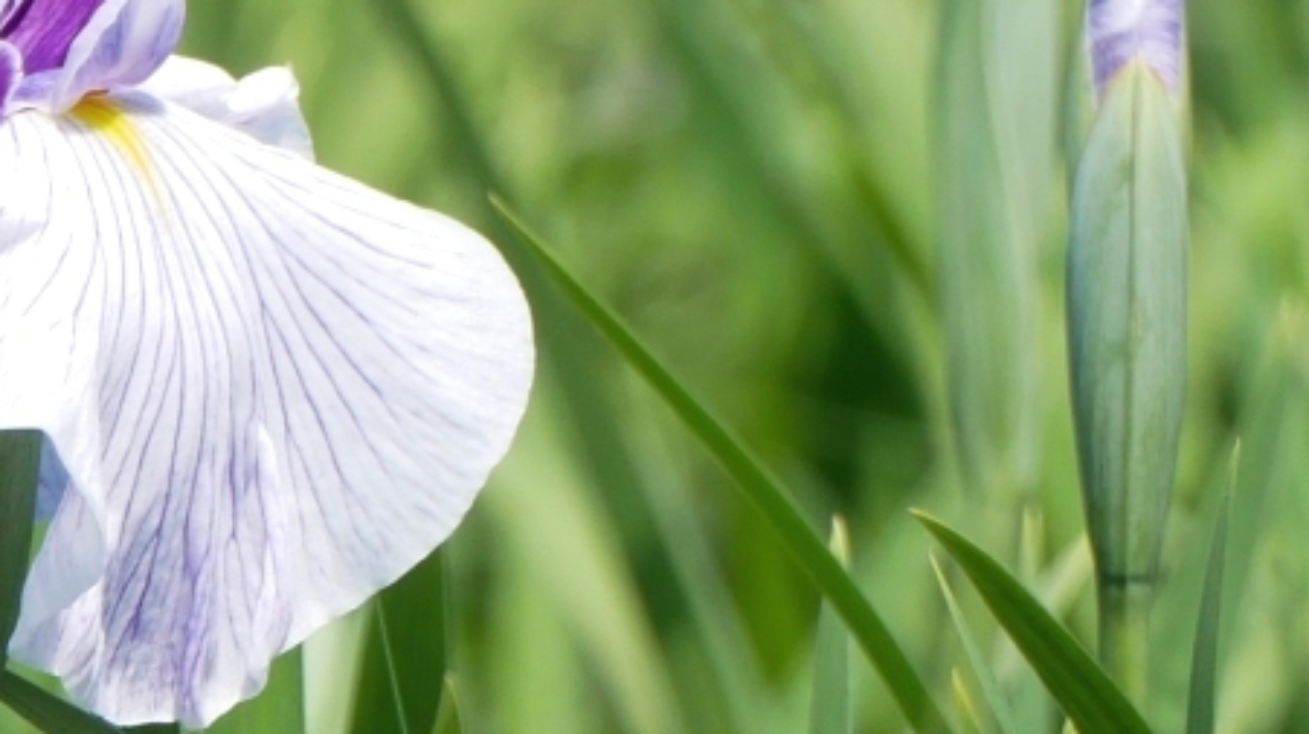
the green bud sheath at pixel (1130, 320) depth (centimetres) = 62
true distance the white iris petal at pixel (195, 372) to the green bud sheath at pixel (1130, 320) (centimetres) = 16
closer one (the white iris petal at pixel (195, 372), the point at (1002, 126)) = white iris petal at pixel (195, 372)
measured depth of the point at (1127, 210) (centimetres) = 62
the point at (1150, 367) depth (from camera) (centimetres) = 62
